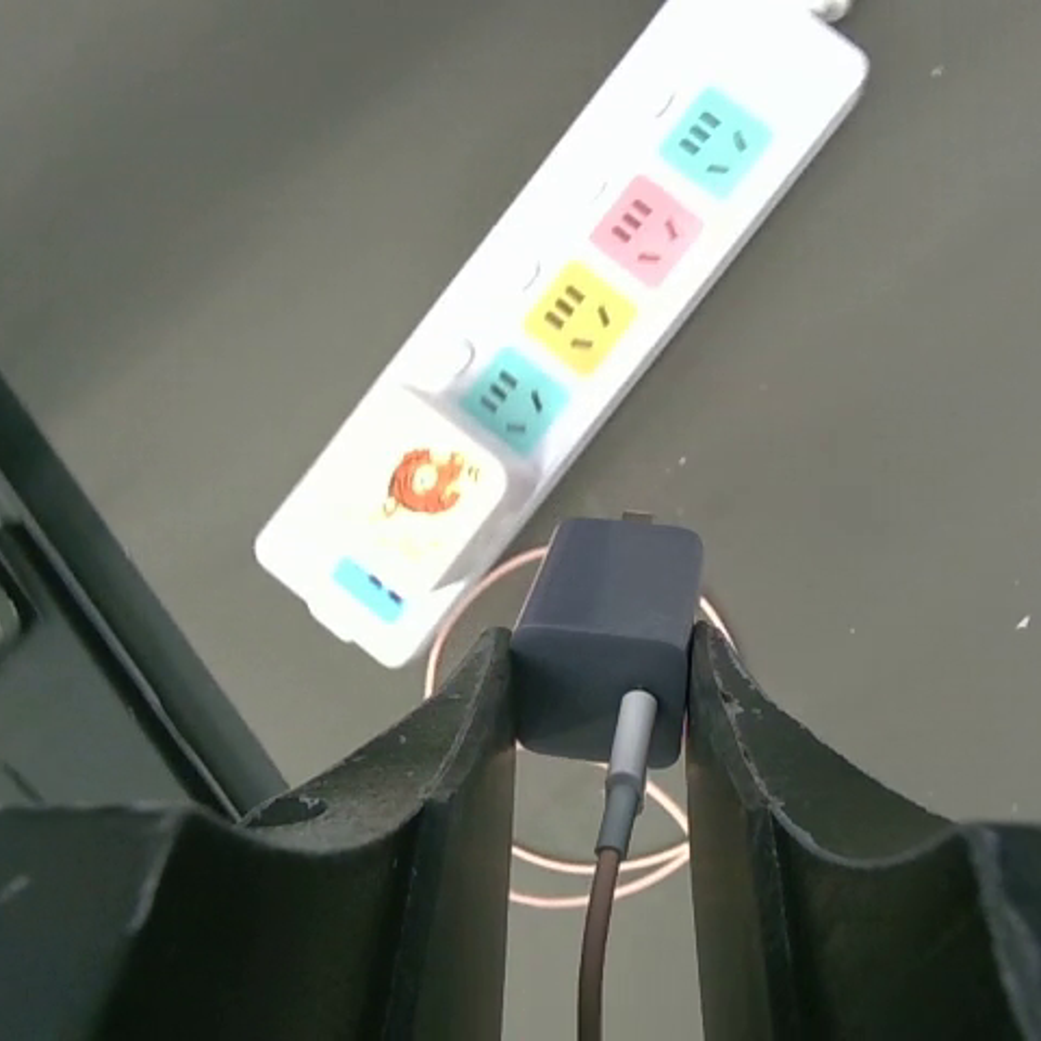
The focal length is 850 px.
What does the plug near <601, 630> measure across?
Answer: 2.7 centimetres
